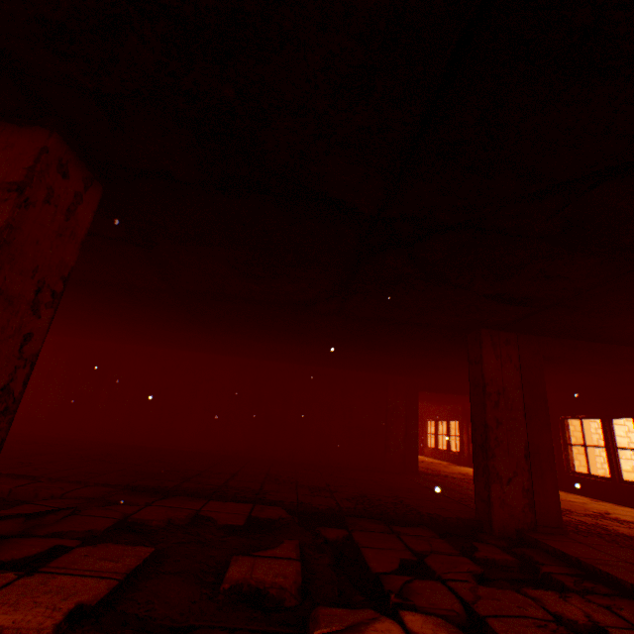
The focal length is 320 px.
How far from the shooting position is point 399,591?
228cm

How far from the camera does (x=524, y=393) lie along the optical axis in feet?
15.2

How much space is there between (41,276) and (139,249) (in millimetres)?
1617

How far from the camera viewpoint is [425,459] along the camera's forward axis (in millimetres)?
15336

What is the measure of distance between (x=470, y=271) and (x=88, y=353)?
10.2 meters

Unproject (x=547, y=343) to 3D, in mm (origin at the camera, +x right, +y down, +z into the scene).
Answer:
(3570, 407, 4914)

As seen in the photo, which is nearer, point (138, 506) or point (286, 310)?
point (138, 506)

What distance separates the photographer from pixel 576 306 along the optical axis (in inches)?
151

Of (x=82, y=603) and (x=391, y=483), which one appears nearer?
(x=82, y=603)

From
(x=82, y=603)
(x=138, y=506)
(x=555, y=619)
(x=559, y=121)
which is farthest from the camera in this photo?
(x=138, y=506)

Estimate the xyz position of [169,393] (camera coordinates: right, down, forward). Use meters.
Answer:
(-4.17, 2.18, 8.99)

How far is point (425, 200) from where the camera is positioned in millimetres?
2324

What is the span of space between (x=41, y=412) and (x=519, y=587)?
10.9 m

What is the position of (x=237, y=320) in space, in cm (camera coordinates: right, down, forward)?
(-148, 6, 589)

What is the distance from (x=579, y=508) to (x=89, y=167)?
9056mm

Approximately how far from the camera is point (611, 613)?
2.26 meters

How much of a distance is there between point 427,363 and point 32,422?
10.5m

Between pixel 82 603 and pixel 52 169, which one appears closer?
pixel 82 603

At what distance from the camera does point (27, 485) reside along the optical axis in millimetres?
3631

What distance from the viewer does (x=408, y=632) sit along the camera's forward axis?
1769mm

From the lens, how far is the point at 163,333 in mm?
7523

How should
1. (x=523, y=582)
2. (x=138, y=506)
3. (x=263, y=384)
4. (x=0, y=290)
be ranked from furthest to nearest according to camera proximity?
(x=263, y=384), (x=138, y=506), (x=523, y=582), (x=0, y=290)

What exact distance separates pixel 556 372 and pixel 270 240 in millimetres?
7321
